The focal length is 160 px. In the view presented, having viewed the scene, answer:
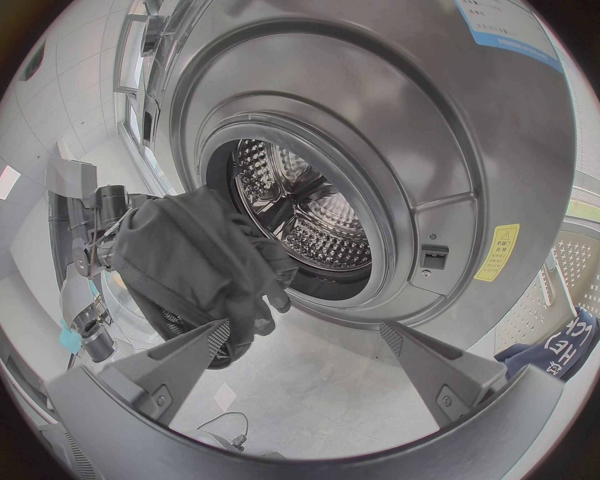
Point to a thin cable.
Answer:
(247, 424)

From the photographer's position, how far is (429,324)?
0.498 ft

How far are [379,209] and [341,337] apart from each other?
15.35 inches

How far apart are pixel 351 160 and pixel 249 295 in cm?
13.9

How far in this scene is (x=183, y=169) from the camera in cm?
24.2

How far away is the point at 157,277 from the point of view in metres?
0.09

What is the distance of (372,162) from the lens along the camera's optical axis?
9.3 cm

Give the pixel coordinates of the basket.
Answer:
(562, 262)

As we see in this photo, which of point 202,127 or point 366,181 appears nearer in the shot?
point 366,181

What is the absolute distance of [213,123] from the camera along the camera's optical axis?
138 mm

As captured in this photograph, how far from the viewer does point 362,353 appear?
0.40 metres

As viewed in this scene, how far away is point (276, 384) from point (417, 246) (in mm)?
603

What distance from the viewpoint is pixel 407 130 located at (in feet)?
0.22

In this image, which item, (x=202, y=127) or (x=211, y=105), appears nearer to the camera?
(x=211, y=105)

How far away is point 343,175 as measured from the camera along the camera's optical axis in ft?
0.35

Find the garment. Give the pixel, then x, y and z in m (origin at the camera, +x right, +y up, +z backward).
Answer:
(187, 262), at (-0.089, -0.018, -0.111)

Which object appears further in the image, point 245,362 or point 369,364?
point 245,362

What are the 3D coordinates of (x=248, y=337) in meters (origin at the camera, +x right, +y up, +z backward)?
(-0.048, -0.090, -0.131)

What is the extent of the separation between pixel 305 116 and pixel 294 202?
19.11 inches

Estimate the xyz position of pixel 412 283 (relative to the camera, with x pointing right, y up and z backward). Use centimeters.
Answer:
(11.2, -4.4, -13.9)
